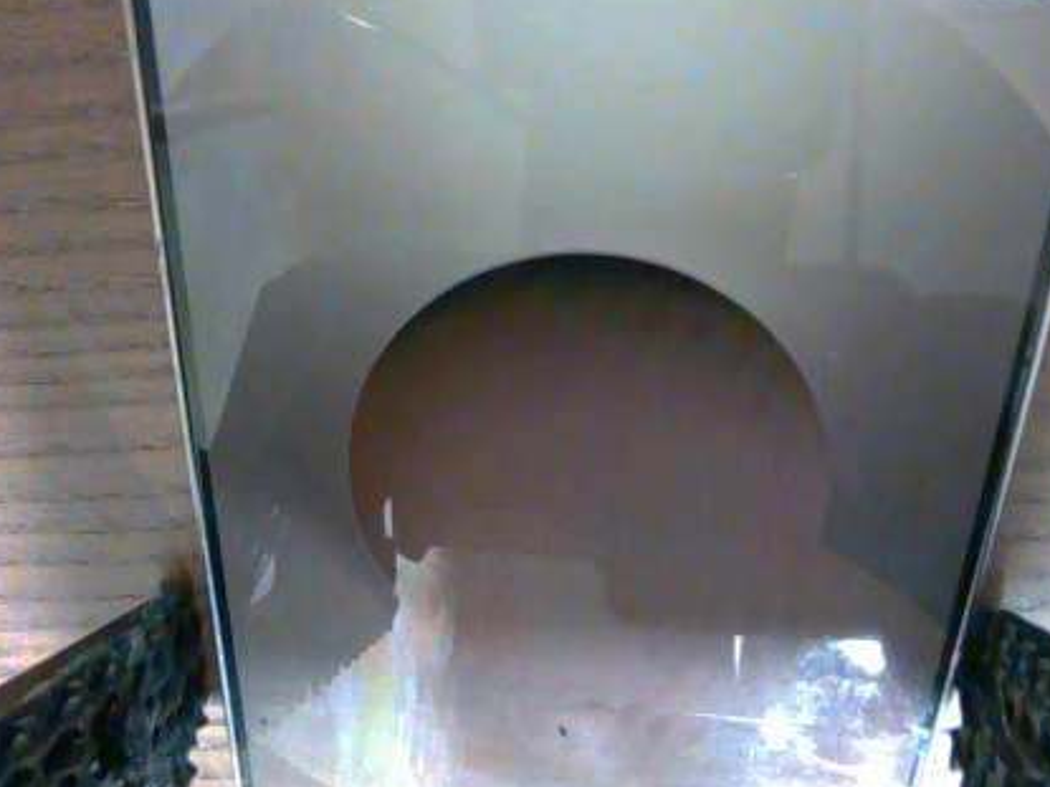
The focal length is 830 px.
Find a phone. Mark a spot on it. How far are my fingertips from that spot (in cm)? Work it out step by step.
Where the fingertips would meet: pixel (592, 654), depth: about 9.5 cm
Phone: pixel (621, 170), depth: about 6.9 cm
Ahead = object depth - fingertip depth = 6.9 - 9.5 = -2.6 cm
Right of the fingertips: about 0.3 cm
Down from the fingertips: about -5.0 cm
Distance = sqrt(ahead^2 + right^2 + down^2) = sqrt((-2.6)^2 + 0.3^2 + (-5.0)^2) = 5.6 cm
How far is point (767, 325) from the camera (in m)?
0.074
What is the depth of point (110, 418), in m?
0.086
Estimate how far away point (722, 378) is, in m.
0.076
